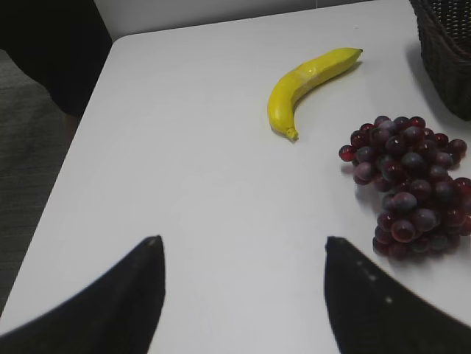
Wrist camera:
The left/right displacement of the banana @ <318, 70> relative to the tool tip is 4 inches to the right.
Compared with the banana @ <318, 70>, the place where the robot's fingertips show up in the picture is lower.
